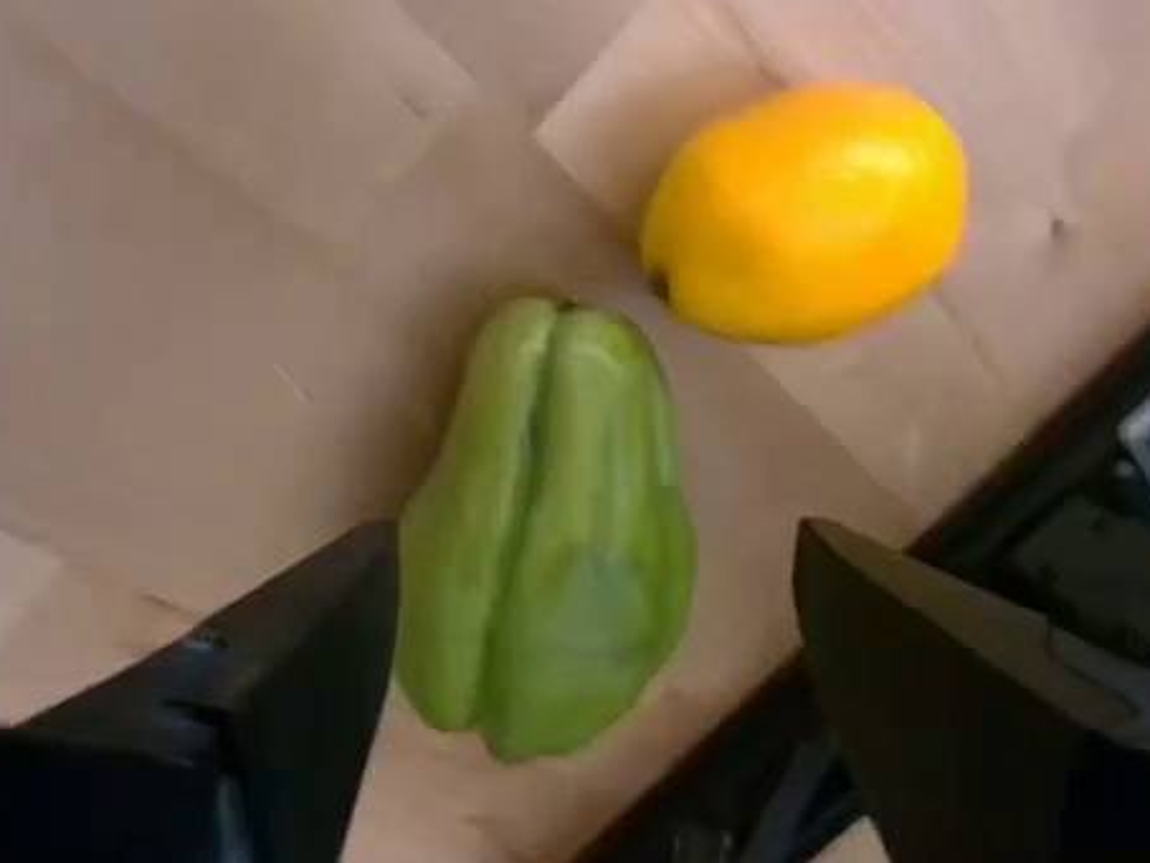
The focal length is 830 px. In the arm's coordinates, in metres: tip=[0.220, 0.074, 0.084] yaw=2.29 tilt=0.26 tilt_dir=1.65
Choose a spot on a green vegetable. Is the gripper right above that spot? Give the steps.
Green vegetable: pixel (550, 530)
Going straight down, the gripper lands at: (527, 367)
Gap right in the image ~ 0.001 m
Gap up in the image ~ -0.028 m
Image right, in the arm's axes = (cos(yaw), sin(yaw)) = (cos(2.29), sin(2.29)) = (-0.659, 0.752)
Image up, in the arm's axes = (-sin(yaw), cos(yaw)) = (-0.752, -0.659)
Move = gap right * image right + gap up * image up = 0.001 * (-0.659, 0.752) + (-0.028) * (-0.752, -0.659) = (0.020, 0.019) m
Goal = tip + move = (0.220, 0.074) + (0.020, 0.019) = (0.240, 0.093) m
Length of the move = sqrt(0.020**2 + 0.019**2) = 0.028 m
Lined up (within 0.02 m)? 0.028 >= 0.02, so no
